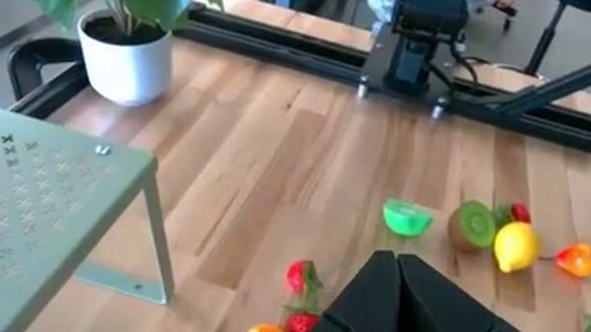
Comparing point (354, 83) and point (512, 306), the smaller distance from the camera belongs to point (512, 306).
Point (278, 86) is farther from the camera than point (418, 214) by 8.0 inches.
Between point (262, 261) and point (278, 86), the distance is 11.8 inches.
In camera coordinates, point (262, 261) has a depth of 17.9 inches.
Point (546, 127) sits 25.5 inches from the camera.
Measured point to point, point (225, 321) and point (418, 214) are 8.2 inches apart.
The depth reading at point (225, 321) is 15.9 inches.
